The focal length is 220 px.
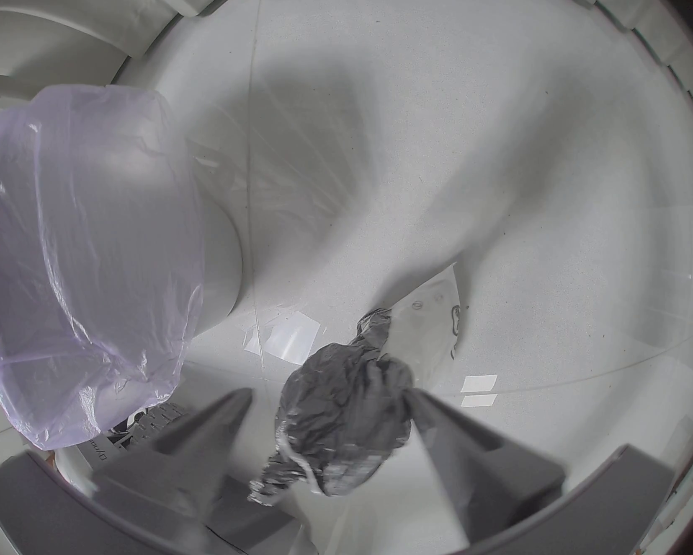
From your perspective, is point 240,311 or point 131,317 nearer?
point 131,317

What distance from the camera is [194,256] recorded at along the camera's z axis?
10.9cm

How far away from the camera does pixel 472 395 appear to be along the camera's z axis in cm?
21.2

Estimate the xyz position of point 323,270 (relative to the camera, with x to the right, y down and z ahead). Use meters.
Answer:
(-0.025, -0.008, 0.229)

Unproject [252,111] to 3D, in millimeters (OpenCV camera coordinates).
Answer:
(-116, -216, 222)

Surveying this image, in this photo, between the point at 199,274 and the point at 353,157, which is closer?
the point at 199,274

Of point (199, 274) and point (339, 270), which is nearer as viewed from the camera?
point (199, 274)

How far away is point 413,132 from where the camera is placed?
195 mm

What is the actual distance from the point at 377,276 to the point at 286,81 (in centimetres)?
26.6

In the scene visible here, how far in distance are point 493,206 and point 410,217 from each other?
0.086m

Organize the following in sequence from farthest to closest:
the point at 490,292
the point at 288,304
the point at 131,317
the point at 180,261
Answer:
1. the point at 288,304
2. the point at 490,292
3. the point at 180,261
4. the point at 131,317

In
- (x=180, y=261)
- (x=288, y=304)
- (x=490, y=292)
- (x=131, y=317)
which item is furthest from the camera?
(x=288, y=304)

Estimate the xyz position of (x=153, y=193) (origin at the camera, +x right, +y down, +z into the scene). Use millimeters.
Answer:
(-97, -44, 81)

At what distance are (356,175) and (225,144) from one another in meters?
0.184

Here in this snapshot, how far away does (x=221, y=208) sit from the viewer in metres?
0.245

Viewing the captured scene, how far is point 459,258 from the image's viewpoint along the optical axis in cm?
20.2

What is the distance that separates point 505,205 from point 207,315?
1.069 feet

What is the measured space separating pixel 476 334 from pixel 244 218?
0.956 feet

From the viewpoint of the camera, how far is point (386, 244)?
8.41 inches

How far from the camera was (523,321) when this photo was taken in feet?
0.637

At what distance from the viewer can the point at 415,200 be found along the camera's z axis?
20.3 cm

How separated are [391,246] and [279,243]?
4.84 inches

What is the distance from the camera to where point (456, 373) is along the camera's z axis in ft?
0.700
